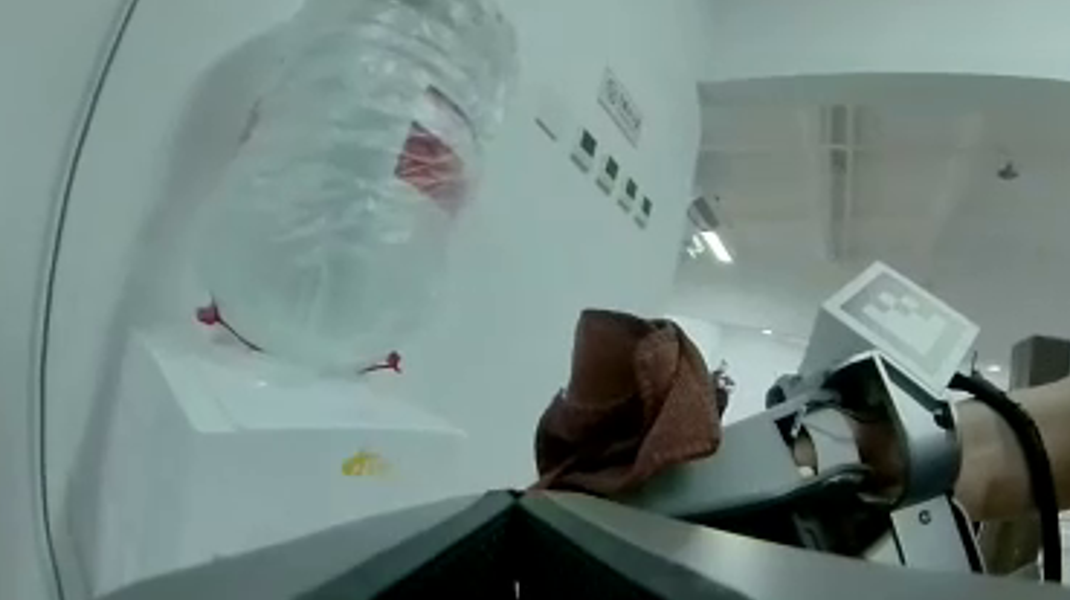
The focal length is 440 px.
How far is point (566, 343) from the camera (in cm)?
110.3
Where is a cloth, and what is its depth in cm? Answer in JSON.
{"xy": [636, 410], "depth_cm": 15.7}
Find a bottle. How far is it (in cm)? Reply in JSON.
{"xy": [346, 189], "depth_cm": 35.2}
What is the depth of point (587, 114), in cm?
103.7
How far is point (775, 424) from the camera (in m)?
0.156
